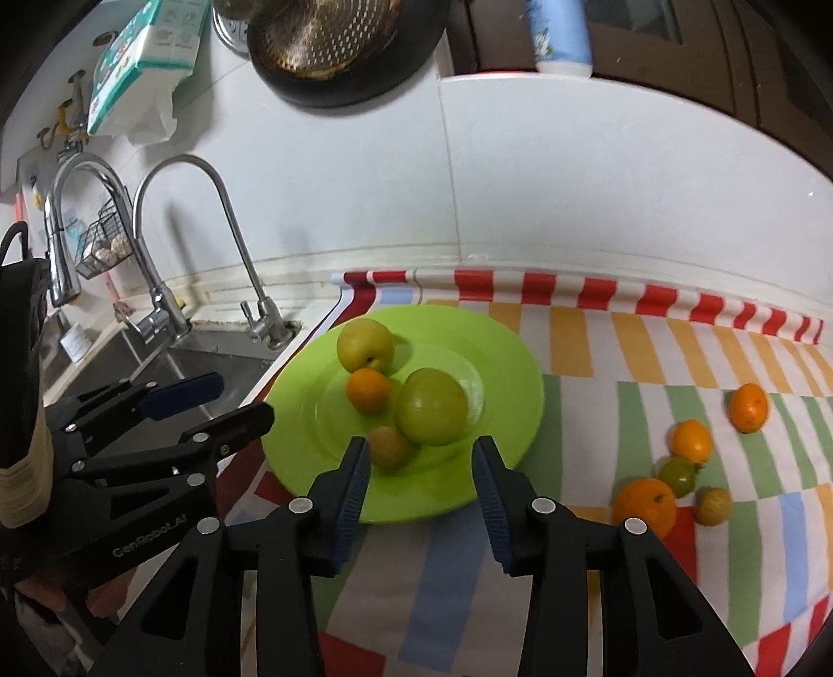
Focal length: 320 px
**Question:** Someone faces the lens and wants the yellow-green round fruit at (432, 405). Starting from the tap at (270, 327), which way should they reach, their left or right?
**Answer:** left

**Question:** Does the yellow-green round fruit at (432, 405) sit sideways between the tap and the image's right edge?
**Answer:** yes

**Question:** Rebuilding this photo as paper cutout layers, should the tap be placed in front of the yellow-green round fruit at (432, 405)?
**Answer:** no

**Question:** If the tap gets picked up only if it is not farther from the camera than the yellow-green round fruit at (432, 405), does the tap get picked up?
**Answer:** no

